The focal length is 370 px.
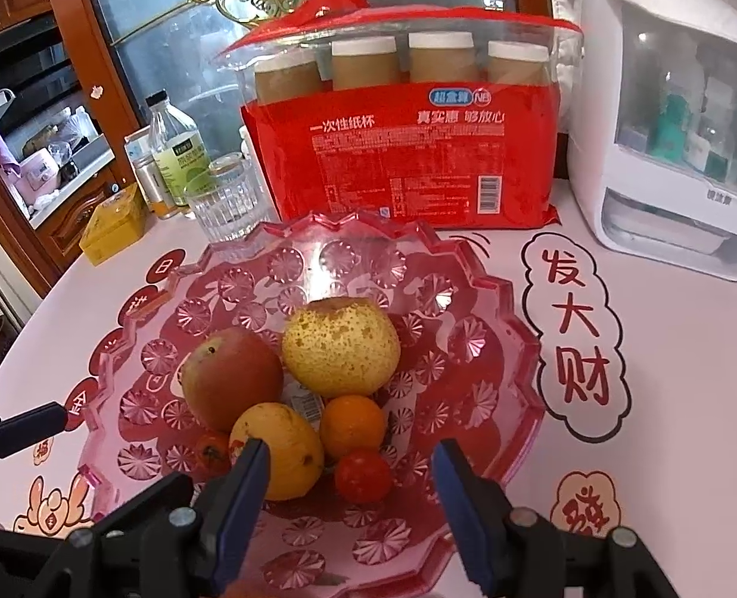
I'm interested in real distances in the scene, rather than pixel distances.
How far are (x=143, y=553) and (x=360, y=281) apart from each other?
0.781 ft

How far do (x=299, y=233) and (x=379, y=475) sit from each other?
194 mm

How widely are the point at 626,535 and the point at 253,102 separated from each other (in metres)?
0.369

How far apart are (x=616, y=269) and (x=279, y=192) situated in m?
0.340

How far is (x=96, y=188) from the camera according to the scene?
3.821ft

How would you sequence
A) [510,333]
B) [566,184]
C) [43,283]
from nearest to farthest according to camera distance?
[510,333] < [566,184] < [43,283]

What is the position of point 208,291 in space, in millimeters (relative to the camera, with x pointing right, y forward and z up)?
(-128, 273, 8)

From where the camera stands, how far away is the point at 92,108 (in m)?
0.453

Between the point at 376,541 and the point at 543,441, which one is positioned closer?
the point at 376,541

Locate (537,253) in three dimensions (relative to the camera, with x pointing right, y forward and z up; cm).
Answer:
(16.2, 32.3, 4.8)

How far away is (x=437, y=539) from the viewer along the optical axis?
116 millimetres

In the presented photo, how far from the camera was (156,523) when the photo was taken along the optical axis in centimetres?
6.3

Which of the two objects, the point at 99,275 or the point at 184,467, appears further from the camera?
the point at 99,275

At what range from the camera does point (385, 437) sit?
0.207m

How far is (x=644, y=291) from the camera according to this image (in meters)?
0.272

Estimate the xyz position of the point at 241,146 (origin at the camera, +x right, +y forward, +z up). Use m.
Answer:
(-0.172, 0.456, 0.219)

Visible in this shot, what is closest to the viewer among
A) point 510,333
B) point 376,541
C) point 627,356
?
point 376,541

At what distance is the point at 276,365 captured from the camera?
221 millimetres

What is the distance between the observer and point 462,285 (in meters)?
0.223

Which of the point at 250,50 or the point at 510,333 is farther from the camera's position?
the point at 250,50

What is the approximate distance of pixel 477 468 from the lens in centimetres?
14.1

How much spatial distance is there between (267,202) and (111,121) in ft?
1.382

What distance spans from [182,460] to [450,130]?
32.2 centimetres
